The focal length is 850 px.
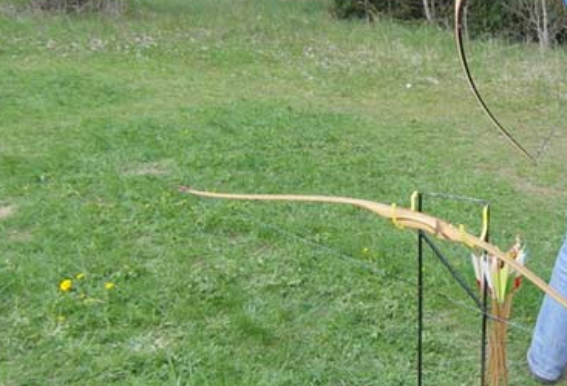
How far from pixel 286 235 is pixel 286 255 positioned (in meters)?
0.23

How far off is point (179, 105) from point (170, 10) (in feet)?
26.3

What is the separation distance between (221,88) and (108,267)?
461 centimetres

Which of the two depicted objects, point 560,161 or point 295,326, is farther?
point 560,161

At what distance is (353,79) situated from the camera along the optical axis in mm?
8791

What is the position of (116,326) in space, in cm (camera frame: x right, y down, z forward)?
(-61, 49, 327)

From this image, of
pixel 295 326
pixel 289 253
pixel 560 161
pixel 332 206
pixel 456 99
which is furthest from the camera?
pixel 456 99

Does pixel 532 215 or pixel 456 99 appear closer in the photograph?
pixel 532 215

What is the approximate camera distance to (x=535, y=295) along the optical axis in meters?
3.49

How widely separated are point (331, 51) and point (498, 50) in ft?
7.08

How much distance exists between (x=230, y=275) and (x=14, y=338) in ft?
2.95

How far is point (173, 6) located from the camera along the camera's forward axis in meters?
15.3

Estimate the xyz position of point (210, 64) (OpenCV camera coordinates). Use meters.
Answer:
(-0.81, -1.45, 9.63)

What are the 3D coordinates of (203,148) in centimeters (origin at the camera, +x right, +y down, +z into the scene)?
(-52, -29, 570)

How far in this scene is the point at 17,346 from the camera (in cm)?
314

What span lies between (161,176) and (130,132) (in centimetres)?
114

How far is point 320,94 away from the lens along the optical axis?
795 cm

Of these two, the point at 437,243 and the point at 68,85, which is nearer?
the point at 437,243

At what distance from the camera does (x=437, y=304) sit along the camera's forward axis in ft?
11.3

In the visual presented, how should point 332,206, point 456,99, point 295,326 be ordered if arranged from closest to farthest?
1. point 295,326
2. point 332,206
3. point 456,99

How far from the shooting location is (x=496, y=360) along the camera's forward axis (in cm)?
228

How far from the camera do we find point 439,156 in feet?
19.0

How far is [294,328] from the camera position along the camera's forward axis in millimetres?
3265
